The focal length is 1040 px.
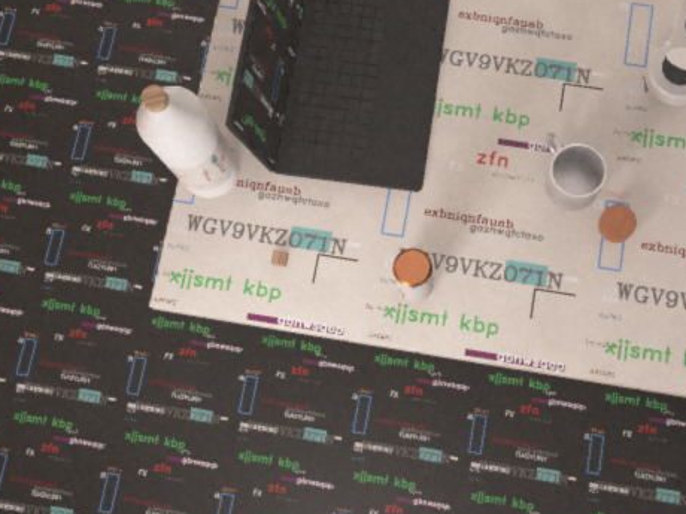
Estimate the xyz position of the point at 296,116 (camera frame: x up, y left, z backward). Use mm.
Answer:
(210, 70, -1557)

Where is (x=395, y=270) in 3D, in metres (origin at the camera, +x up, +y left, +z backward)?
(-0.018, -0.070, -1.371)

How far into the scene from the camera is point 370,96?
1.552m

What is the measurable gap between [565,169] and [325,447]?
1012mm

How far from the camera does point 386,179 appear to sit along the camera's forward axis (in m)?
1.524

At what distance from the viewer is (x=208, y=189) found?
4.973 feet

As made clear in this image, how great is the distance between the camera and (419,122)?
5.043ft

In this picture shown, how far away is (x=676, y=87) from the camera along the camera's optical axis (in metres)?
1.485

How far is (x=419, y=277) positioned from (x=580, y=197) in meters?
0.261

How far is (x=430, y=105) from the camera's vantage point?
1.541 meters

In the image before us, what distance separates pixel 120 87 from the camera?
2501mm

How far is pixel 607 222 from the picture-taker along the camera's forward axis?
4.800 ft

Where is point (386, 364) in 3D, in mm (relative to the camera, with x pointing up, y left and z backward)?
(-237, -98, -2304)

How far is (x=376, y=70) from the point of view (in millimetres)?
1559
